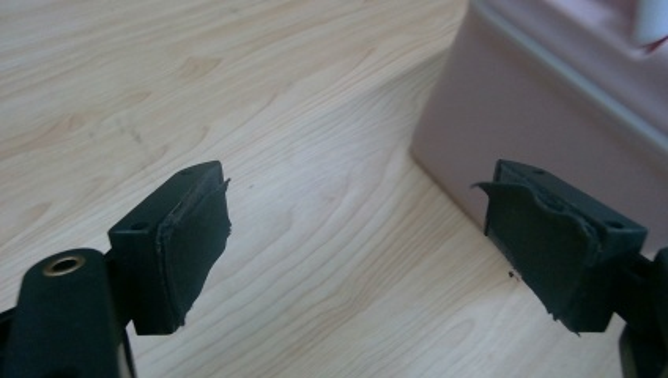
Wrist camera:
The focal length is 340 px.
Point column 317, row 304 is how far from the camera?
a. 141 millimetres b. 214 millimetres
b
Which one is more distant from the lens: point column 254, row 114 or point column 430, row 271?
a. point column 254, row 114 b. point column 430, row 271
a
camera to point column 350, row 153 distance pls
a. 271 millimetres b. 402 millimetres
a
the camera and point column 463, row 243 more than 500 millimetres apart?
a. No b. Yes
a
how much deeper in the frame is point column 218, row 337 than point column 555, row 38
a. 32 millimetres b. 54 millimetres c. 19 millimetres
b
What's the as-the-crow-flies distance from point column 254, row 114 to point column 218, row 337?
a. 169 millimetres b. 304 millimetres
a
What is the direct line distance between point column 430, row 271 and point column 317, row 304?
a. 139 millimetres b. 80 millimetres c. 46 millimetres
b
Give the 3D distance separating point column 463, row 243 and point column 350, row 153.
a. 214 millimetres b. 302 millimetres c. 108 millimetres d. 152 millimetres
c
